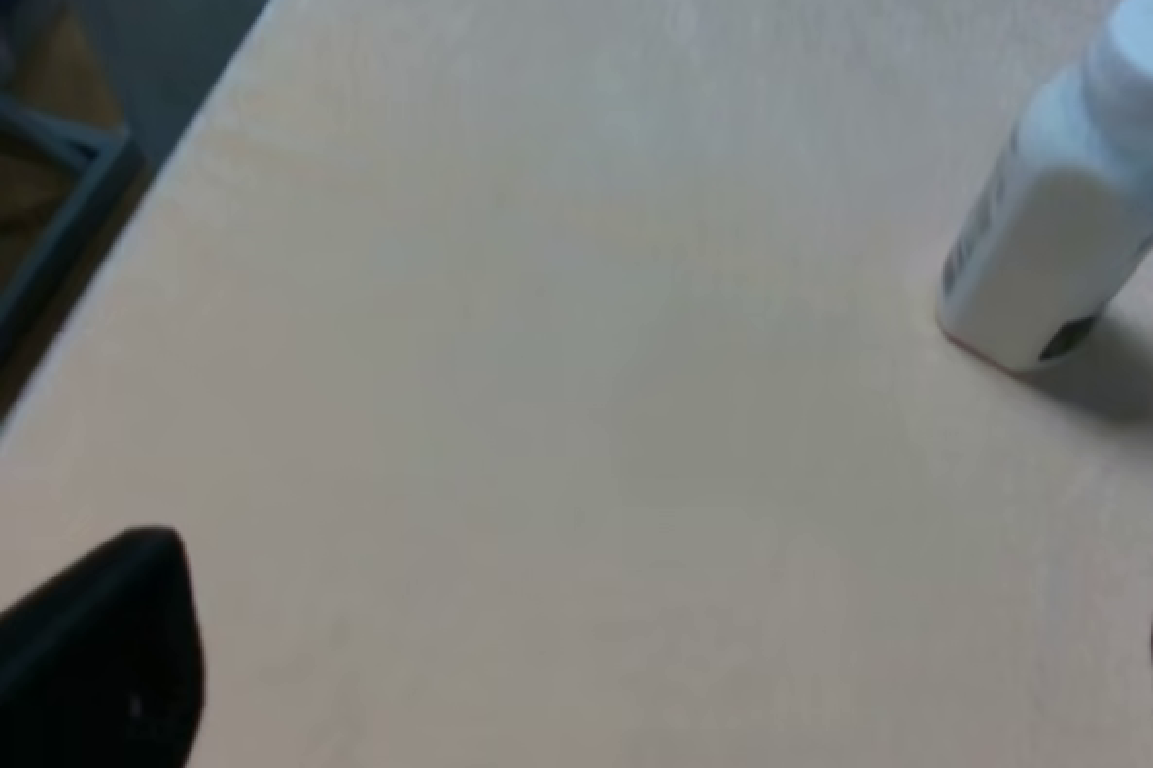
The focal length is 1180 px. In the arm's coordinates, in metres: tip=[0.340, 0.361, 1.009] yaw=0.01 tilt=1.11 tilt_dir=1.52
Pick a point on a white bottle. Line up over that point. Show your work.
White bottle: pixel (1080, 193)
Where the gripper would land: below the image
Offset right in the image ~ 0.147 m
Offset up in the image ~ 0.199 m
Image right, in the arm's axes = (cos(yaw), sin(yaw)) = (cos(0.01), sin(0.01)) = (1.000, 0.010)
Image up, in the arm's axes = (-sin(yaw), cos(yaw)) = (-0.010, 1.000)
Move = offset right * image right + offset up * image up = 0.147 * (1.000, 0.010) + 0.199 * (-0.010, 1.000) = (0.145, 0.200) m
Goal = tip + move = (0.340, 0.361) + (0.145, 0.200) = (0.485, 0.561) m
Length of the move = sqrt(0.145**2 + 0.200**2) = 0.247 m
Lined up already (within 0.02 m)? 0.247 >= 0.02, so no
